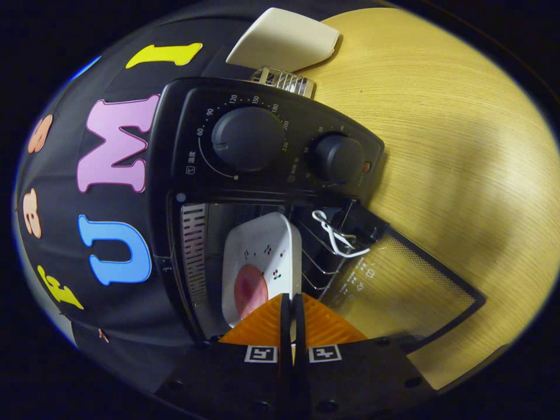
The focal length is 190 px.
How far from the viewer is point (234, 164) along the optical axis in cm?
9.1

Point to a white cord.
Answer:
[334,236]

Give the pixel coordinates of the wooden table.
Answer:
(470,145)

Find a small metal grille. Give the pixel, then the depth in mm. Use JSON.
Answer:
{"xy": [284, 79], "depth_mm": 259}

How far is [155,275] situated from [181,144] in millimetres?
787

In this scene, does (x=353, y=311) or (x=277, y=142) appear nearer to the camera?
(x=277, y=142)

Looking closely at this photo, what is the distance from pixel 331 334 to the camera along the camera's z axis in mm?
78

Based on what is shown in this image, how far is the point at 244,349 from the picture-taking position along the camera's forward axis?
6.1 cm

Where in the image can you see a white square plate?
(261, 245)

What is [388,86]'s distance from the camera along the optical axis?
5.81 inches

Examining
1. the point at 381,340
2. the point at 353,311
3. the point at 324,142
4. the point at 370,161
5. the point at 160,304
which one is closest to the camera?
the point at 381,340

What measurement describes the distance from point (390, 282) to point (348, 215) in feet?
0.31

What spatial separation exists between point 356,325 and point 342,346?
17.9 cm

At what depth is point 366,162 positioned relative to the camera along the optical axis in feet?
0.46

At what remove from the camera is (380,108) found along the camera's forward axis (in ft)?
0.55

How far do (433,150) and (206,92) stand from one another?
17.8 cm

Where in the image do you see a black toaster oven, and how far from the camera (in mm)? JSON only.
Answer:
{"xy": [267, 145], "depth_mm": 90}

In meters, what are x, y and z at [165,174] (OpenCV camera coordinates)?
(-0.060, -0.021, 0.085)

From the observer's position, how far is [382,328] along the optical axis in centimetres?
15.3

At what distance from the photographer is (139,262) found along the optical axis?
0.58 meters

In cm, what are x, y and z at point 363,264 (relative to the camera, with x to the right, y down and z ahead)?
(9.3, 7.1, 19.4)

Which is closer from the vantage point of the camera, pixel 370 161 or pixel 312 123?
pixel 312 123
